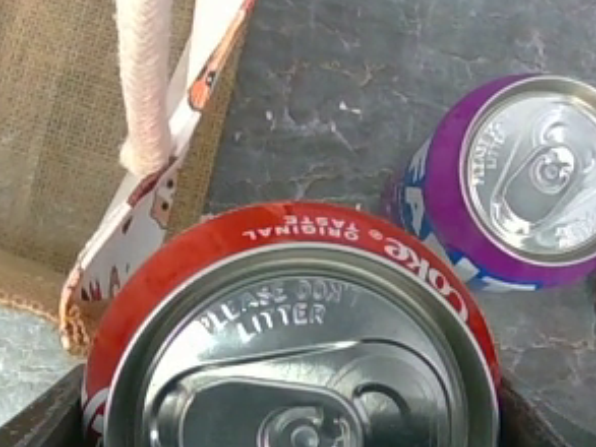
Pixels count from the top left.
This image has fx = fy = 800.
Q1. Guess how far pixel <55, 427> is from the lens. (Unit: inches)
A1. 4.2 inches, roughly.

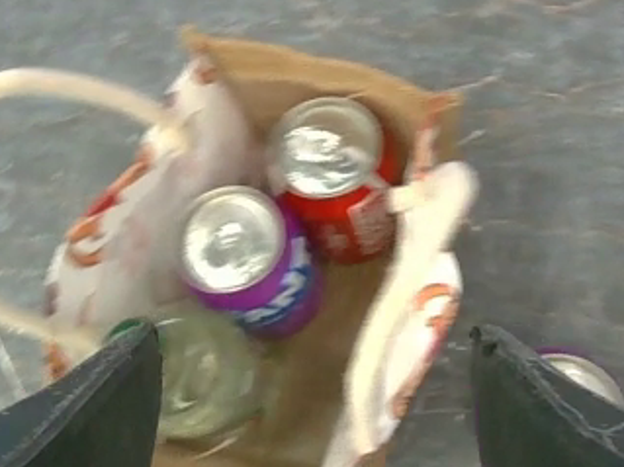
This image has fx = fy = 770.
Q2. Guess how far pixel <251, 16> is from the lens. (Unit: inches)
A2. 21.5 inches, roughly.

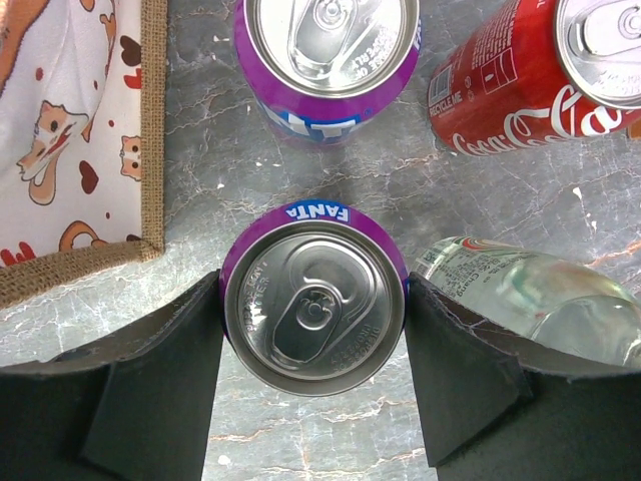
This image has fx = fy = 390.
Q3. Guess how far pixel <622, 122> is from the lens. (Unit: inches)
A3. 5.4 inches, roughly.

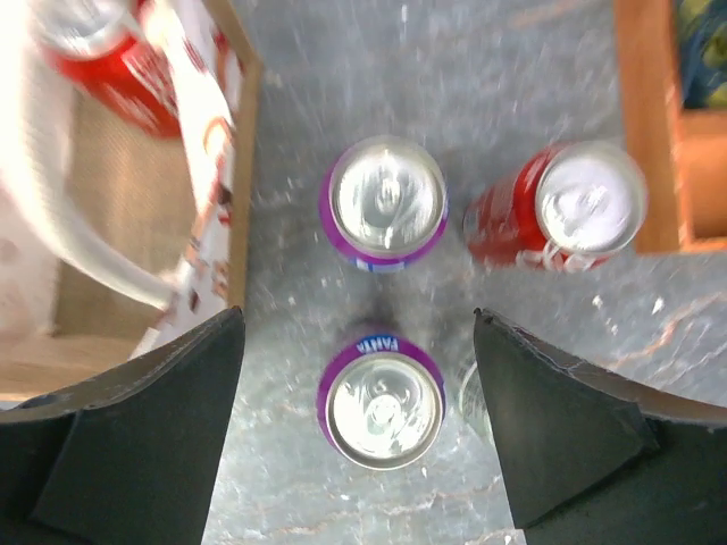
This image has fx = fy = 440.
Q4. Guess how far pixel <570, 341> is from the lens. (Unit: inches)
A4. 12.8 inches, roughly.

